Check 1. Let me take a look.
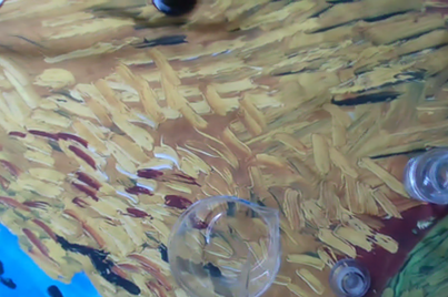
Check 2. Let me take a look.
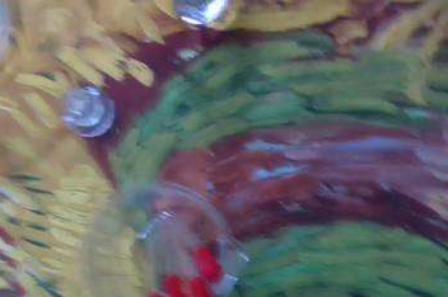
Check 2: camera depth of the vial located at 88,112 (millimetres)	433
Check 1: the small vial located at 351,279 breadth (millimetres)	39
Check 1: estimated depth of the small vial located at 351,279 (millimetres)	472
